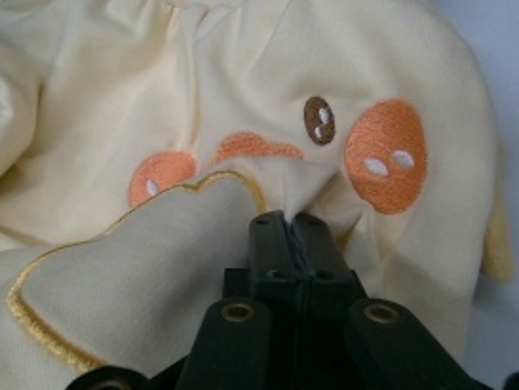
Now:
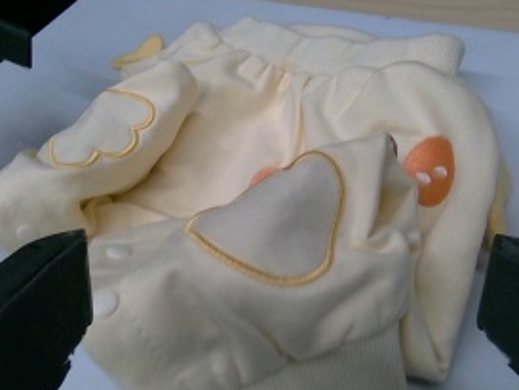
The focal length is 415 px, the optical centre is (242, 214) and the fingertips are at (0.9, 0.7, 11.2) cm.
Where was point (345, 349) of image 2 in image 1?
out of view
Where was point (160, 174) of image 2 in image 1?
[14, 173]
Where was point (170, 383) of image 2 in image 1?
out of view
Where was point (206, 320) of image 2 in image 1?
out of view
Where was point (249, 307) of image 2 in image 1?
out of view
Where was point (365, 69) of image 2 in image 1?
out of view
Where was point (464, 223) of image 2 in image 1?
[451, 250]
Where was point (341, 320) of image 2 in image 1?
out of view
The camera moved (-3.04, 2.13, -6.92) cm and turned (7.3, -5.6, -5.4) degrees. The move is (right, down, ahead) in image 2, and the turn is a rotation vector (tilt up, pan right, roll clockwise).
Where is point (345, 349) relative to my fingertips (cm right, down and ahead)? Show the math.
Same point in image 1: out of view, so can't triangulate
Depth by eye: about 13.8 cm
Right of the camera = (x - centre x) * depth / focal length = (345 - 242) * 13.8 / 415 = 3.4 cm
Down from the camera = (y - centre y) * depth / focal length = (349 - 214) * 13.8 / 415 = 4.5 cm
Offset = (right, down, depth) - fingertips = (3.4, 4.5, 13.8) - (0.9, 0.7, 11.2) = (2.5, 3.8, 2.6) cm
Between the fingers? no
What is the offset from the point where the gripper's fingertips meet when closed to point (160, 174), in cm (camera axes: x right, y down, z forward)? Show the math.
Same point in image 1: (14, 173)
Lens distortion: small
With the camera's turn undone = (14, 173) rotated by (-7.3, 5.6, 5.4) degrees = (68, 208)
Shift in x = 68 - 160 = -92 px
Pixels from centre = 68 - 242 = -174 px
Depth = (focal length * move right - pixels from centre * move ahead) / shift = (415 * (-3.04) - (-174) * (-6.92)) / (-92) = (-1261.6 - 1204.08) / (-92) = -2465.68 / (-92) = 26.8 cm
Right of the camera = (x - centre x) * depth / focal length = (160 - 242) * 26.8 / 415 = -5.3 cm
Down from the camera = (y - centre y) * depth / focal length = (174 - 214) * 26.8 / 415 = -2.6 cm
Offset = (right, down, depth) - fingertips = (-5.3, -2.6, 26.8) - (0.9, 0.7, 11.2) = (-6.2, -3.3, 15.6) cm
Between the fingers? no
